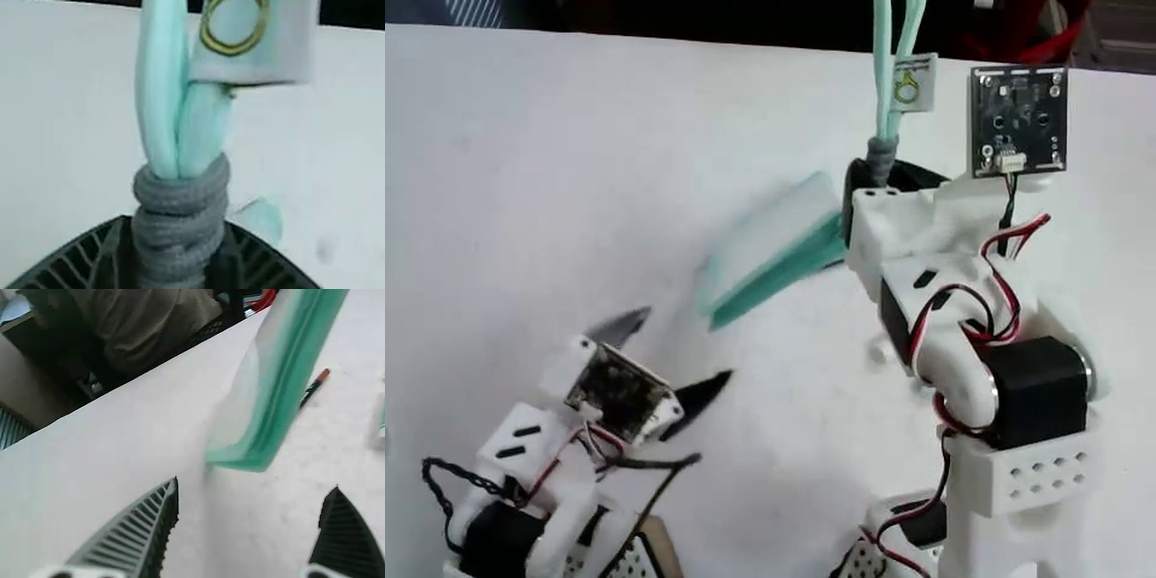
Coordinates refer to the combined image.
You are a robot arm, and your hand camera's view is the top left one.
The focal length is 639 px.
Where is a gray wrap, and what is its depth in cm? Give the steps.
Position in the image: (174, 249)
Opposite edges: (134, 244), (215, 251)
Size in the image = sqrt((215 - 134)^2 + (251 - 244)^2) = 81 px
Physical size: about 1.6 cm
Distance = focal length * physical size / size in the image = 639 * 1.6 / 81 = 12.6 cm
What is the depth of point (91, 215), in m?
0.426
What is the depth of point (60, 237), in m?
0.419
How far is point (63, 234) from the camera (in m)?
0.421
